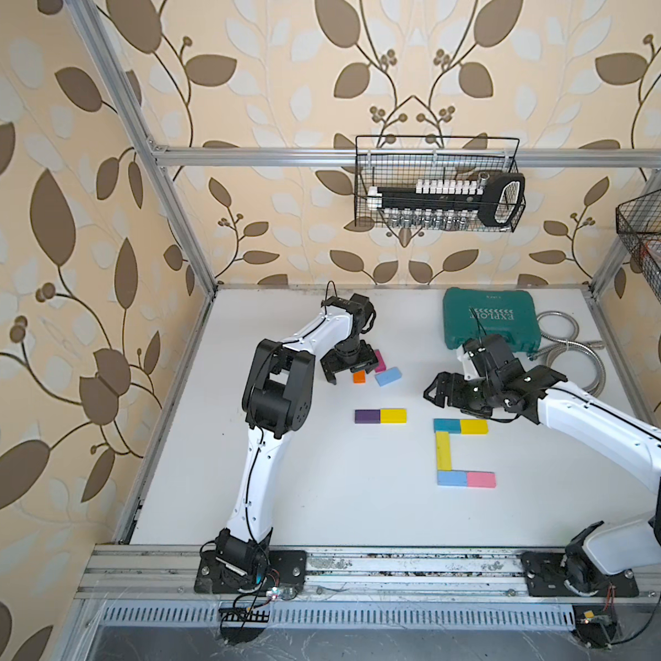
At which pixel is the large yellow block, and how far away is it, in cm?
(395, 415), 94.9 cm
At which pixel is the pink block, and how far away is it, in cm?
(476, 479), 85.2 cm
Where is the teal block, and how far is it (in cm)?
(439, 426), 93.1 cm
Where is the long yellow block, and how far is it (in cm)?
(444, 438), 91.9 cm
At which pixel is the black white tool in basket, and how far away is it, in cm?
(498, 199), 85.3 cm
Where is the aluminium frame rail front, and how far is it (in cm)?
(114, 572), 76.6 cm
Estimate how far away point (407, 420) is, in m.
0.952
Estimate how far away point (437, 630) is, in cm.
69.2
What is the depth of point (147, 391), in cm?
96.2
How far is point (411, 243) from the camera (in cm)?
115.4
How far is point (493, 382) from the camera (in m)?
0.653
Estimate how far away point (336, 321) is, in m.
0.742
